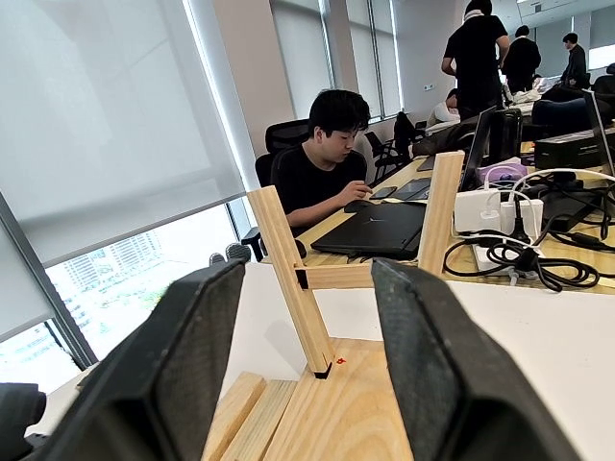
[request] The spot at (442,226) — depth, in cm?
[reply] 24.1 centimetres
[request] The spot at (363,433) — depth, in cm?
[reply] 25.3 centimetres
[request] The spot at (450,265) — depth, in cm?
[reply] 53.9 centimetres
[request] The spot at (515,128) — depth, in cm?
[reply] 96.6 centimetres
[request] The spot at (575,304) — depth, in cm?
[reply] 36.9 centimetres
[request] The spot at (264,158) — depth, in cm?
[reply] 161.8 centimetres
